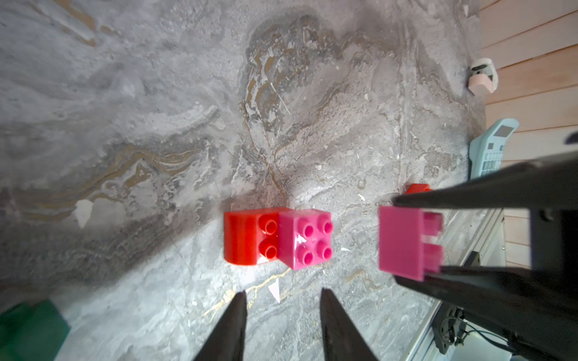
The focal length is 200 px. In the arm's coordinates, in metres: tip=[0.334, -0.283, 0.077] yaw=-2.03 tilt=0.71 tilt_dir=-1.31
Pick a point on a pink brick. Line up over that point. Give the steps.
Pink brick: at (306, 227)
Spot straight below the gripper: (251, 270)
Offset right in the image ≈ 0.026 m
Offset up in the image ≈ 0.025 m
Image right, in the arm's axes = (cos(yaw), sin(yaw)) = (cos(-2.03), sin(-2.03)) = (-0.443, -0.896)
Image up, in the arm's axes = (-sin(yaw), cos(yaw)) = (0.896, -0.443)
Move = offset right × image right + offset up × image up = 0.026 × (-0.443, -0.896) + 0.025 × (0.896, -0.443) = (0.011, -0.034) m
Target = tip + move = (0.334, -0.283) + (0.011, -0.034) = (0.345, -0.317) m
Distance to move = √(0.011² + (-0.034)²) = 0.036 m
Already lined up (within 0.02 m)? 0.036 ≥ 0.02, so no
